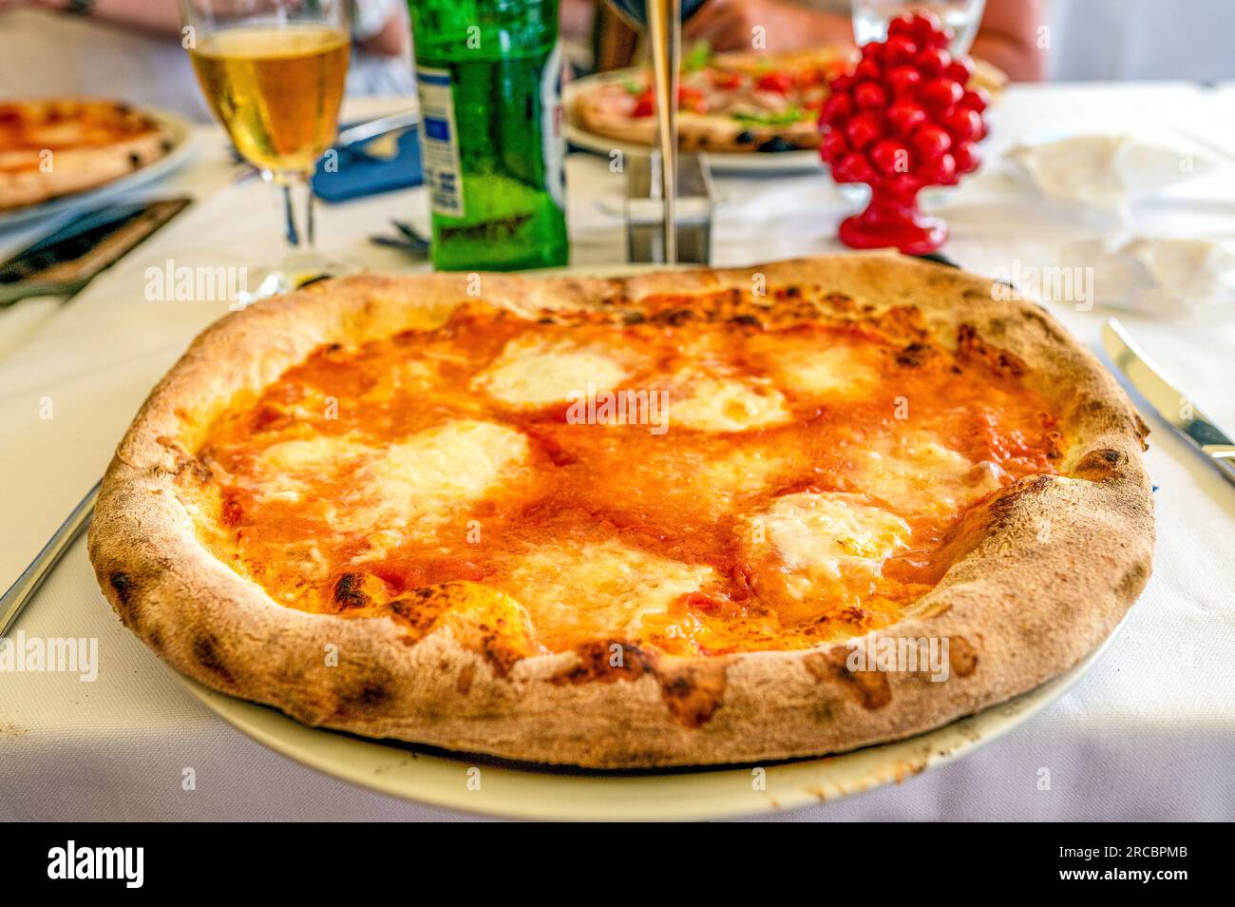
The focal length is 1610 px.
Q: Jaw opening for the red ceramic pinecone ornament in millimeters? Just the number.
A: 79
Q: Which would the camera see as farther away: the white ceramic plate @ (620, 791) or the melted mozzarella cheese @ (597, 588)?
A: melted mozzarella cheese
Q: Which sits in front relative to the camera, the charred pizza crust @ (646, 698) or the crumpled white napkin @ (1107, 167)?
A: charred pizza crust
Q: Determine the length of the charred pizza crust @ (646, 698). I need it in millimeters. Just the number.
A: 309
